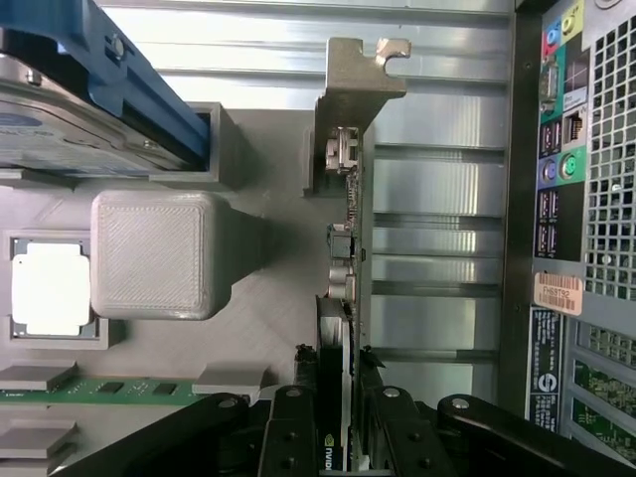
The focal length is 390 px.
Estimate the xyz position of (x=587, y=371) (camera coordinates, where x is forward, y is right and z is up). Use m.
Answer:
(0.197, 0.138, -0.065)

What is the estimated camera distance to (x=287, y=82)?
22.8 centimetres

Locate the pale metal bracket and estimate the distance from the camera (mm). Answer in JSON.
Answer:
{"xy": [356, 85], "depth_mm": 108}

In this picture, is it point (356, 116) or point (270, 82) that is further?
point (270, 82)

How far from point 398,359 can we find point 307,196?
111mm

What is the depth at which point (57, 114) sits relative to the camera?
10.4 cm

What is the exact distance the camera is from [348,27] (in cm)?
22.8

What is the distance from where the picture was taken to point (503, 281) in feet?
0.715

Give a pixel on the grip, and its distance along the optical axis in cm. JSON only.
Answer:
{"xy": [292, 427], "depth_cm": 8.7}

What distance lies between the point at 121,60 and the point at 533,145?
0.201 meters

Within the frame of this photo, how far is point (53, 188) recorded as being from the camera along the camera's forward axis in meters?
0.217

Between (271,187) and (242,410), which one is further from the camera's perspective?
(271,187)

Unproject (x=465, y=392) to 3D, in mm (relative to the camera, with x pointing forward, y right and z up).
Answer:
(233, 89, -89)

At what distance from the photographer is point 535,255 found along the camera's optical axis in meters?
0.211

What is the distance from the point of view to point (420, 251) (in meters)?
0.231

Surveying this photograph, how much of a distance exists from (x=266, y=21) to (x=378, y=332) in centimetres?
19.5

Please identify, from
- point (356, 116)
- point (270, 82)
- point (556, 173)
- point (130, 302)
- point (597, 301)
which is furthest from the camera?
point (270, 82)

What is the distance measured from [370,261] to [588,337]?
0.389 feet

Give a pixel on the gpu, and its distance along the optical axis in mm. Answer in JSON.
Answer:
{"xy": [350, 248], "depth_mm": 145}

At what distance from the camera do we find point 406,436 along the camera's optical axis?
8.3 centimetres
